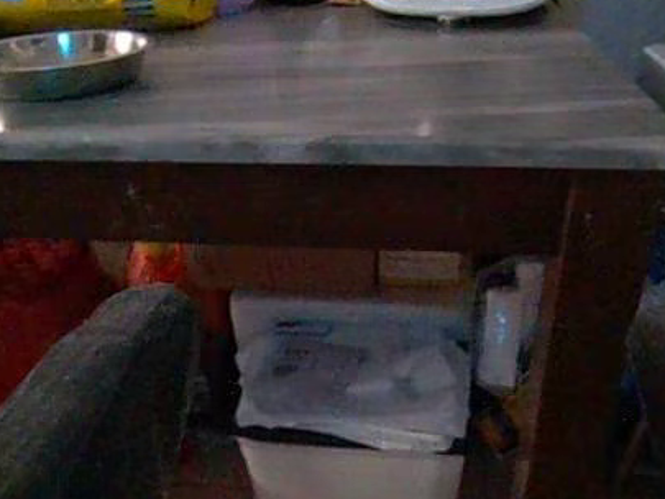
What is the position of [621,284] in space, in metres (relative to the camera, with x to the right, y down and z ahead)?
(0.205, 0.025, 0.459)

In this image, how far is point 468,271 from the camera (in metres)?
1.030

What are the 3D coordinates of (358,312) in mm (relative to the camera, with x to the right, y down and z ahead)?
(42, 96, 1002)

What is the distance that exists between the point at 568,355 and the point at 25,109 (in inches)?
17.80

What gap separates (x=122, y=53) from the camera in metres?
0.587

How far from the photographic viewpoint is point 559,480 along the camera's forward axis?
1.830 ft

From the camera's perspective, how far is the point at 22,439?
0.206 feet

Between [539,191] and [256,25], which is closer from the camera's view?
[539,191]

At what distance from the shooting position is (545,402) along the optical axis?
0.520 metres

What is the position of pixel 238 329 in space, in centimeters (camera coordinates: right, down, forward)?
(-14.7, 12.8, 106.1)

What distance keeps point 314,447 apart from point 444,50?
1.686 feet

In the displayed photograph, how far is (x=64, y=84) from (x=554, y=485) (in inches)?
20.47

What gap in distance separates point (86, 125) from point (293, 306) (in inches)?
23.18

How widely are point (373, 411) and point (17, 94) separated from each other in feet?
1.788

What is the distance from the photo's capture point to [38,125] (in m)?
0.481

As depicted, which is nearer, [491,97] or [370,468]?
[491,97]

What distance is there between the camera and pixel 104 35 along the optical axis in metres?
0.606

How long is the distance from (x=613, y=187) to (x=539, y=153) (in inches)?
2.37

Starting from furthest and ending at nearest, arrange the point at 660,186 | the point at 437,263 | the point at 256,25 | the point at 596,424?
the point at 437,263, the point at 256,25, the point at 596,424, the point at 660,186

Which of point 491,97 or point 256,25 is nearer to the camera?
point 491,97

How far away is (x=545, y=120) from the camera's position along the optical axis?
43.7 cm

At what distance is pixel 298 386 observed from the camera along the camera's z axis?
2.922 feet

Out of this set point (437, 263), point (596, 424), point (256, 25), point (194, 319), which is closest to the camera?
point (194, 319)
